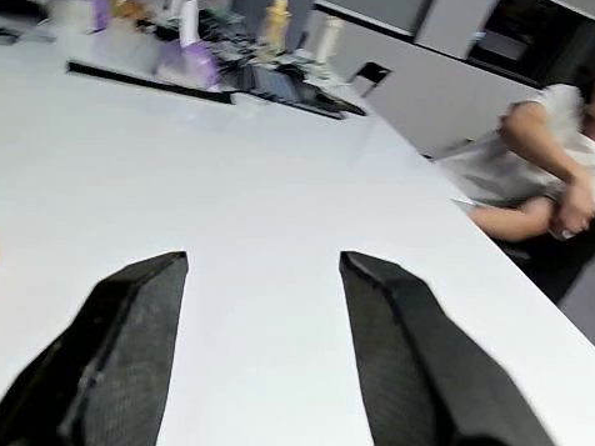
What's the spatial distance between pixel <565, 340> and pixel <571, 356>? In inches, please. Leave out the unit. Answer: 0.8
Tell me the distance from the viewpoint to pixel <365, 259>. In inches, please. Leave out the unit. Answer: 3.7
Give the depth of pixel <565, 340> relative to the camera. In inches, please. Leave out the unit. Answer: 13.8
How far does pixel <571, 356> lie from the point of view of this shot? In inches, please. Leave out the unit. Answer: 13.1
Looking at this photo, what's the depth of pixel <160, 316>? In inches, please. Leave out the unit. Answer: 3.1
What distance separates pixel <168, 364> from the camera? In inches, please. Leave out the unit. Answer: 3.3
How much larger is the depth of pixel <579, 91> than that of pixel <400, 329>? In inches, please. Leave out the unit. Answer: 38.9
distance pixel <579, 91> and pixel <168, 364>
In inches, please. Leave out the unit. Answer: 51.1
